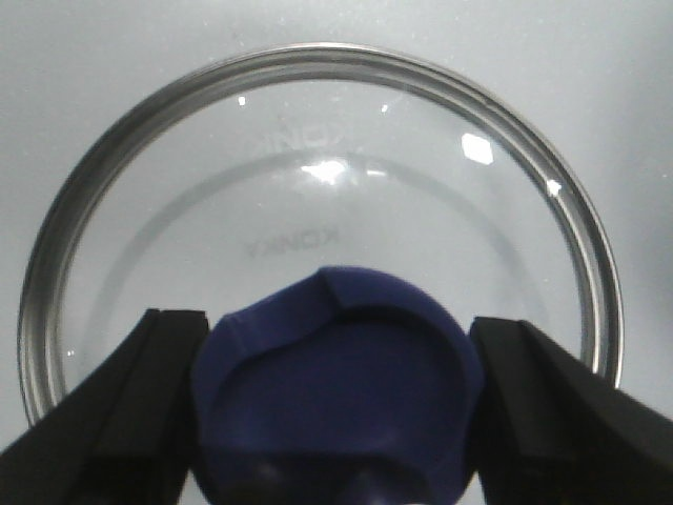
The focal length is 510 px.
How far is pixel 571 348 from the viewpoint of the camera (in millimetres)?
191

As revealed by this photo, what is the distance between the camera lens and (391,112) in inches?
7.20

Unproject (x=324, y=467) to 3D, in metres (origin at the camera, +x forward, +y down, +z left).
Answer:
(0.081, 0.037, 0.002)

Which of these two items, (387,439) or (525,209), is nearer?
(387,439)

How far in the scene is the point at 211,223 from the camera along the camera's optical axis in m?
0.189

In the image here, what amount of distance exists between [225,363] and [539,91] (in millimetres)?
158

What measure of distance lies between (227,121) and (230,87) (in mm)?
30

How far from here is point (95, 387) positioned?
0.267 feet

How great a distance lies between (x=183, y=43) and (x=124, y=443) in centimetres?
15.1

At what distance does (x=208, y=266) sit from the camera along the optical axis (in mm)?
189

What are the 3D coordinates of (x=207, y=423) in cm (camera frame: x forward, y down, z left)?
(8.2, 3.1, 2.0)

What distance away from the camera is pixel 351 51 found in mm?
150

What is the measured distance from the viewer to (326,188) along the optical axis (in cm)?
18.9

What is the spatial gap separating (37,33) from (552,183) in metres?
0.181

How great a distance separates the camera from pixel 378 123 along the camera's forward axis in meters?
0.184

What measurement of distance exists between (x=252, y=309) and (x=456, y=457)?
1.64 inches

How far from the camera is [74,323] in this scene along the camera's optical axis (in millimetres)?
183

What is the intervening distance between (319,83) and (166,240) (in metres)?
0.079

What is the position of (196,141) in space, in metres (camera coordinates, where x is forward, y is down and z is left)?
(0.183, -0.031, 0.050)

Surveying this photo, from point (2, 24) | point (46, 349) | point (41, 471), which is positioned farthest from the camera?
point (2, 24)

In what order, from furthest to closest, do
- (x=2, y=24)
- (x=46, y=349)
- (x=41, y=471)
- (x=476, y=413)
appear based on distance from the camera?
(x=2, y=24)
(x=46, y=349)
(x=476, y=413)
(x=41, y=471)

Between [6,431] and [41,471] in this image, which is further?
[6,431]
